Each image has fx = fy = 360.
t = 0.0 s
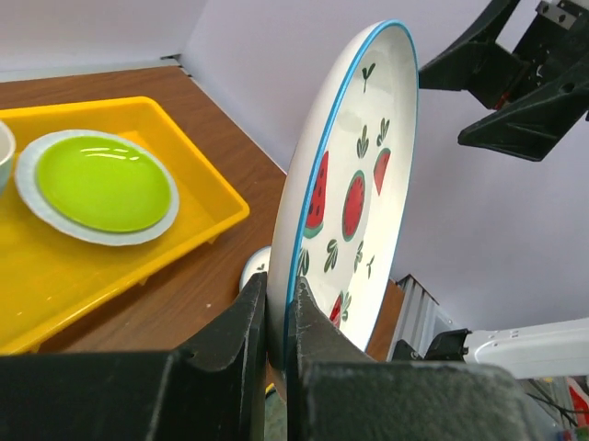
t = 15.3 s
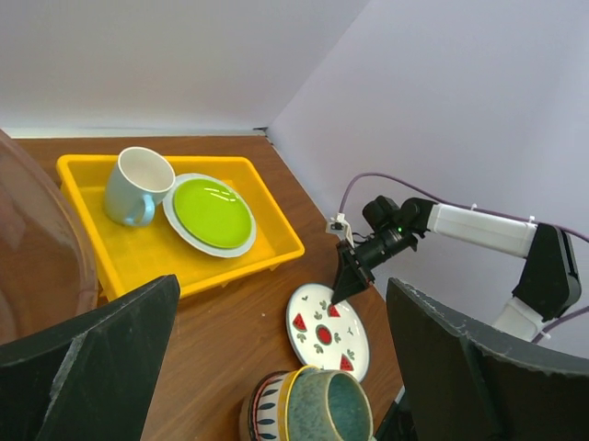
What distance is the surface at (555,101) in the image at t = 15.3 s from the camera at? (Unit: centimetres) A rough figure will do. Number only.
69
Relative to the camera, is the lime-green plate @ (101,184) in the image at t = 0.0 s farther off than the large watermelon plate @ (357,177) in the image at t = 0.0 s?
Yes.
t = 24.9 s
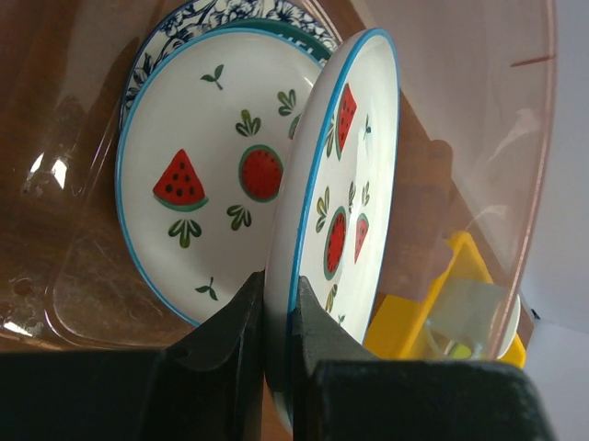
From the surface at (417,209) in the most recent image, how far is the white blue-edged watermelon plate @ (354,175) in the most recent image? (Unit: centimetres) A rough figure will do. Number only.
13
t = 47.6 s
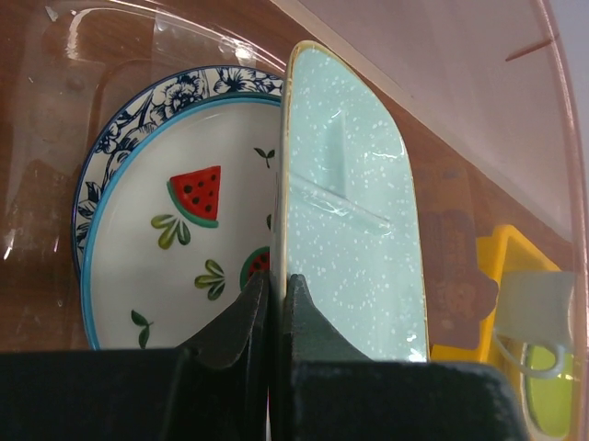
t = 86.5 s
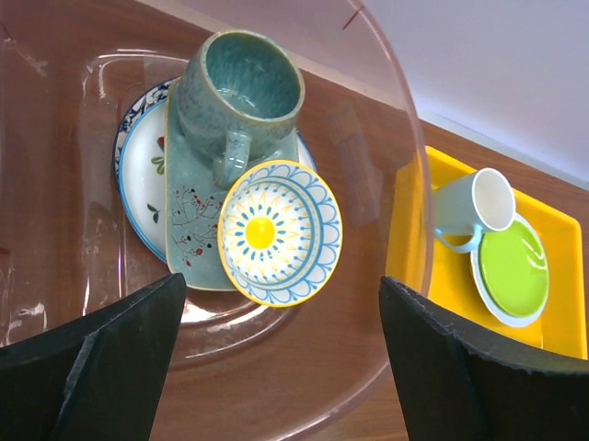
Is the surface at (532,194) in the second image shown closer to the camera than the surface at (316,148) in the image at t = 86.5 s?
No.
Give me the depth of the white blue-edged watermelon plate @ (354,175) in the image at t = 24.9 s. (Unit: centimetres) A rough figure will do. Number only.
21
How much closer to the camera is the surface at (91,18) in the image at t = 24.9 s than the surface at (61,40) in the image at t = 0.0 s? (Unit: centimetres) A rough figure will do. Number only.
34
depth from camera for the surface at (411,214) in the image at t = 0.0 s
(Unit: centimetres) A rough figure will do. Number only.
77
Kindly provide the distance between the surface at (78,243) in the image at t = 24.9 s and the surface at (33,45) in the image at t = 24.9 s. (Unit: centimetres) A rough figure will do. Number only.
11
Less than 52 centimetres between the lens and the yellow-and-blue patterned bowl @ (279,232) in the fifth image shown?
Yes.
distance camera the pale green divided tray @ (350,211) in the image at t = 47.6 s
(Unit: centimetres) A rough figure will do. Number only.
20
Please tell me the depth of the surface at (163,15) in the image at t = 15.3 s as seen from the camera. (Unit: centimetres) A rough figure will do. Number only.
55
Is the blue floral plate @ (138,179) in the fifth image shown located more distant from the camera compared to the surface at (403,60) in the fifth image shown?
No.
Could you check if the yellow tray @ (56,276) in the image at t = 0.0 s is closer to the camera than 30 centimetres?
No.
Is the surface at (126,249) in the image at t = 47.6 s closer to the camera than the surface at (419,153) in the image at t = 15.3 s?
Yes.
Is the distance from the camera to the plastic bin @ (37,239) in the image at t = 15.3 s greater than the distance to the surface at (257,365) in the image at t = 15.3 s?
No.
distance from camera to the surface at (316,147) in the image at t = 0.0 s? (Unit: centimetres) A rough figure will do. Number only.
11
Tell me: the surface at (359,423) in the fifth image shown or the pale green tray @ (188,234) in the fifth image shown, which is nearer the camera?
pale green tray @ (188,234) in the fifth image shown
